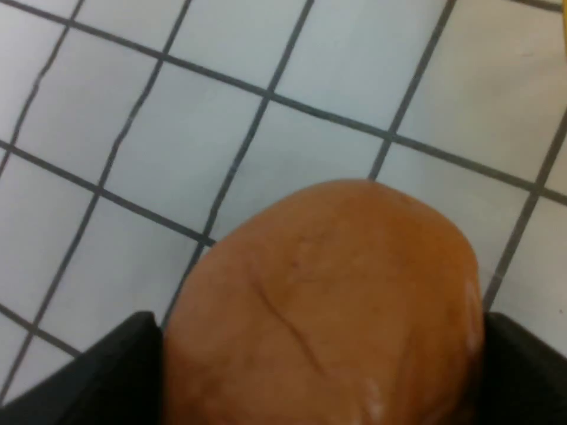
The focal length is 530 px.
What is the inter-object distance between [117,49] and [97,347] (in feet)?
0.41

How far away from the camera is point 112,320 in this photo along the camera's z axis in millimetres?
170

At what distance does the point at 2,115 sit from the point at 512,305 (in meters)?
0.18

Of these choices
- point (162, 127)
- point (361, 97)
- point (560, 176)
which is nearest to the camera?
point (560, 176)

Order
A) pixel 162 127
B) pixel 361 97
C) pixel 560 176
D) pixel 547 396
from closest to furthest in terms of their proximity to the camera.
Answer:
pixel 547 396 → pixel 560 176 → pixel 361 97 → pixel 162 127

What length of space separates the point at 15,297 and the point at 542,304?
0.16 metres

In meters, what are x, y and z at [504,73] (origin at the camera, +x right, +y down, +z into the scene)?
(0.060, -0.038, 0.144)

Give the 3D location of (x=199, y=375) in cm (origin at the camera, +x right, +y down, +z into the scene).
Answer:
(-1.4, 2.7, 8.8)

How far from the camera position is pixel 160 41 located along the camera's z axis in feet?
0.61

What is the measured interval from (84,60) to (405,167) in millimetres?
122

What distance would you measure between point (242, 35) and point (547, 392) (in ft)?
0.45

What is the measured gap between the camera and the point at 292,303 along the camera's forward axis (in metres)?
0.09

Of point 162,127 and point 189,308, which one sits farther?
point 162,127

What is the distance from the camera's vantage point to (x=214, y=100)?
0.17 metres

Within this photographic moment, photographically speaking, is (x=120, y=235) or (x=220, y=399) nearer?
(x=220, y=399)

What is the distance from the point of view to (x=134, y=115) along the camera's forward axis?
7.19 inches

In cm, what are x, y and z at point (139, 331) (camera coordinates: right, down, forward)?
(-2.7, 2.3, 10.3)

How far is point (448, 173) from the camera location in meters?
0.14

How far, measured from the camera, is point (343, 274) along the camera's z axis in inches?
3.49

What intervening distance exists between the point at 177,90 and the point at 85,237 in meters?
0.06

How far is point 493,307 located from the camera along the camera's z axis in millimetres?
133

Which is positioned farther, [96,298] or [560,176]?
[96,298]

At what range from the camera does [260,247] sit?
0.10 metres
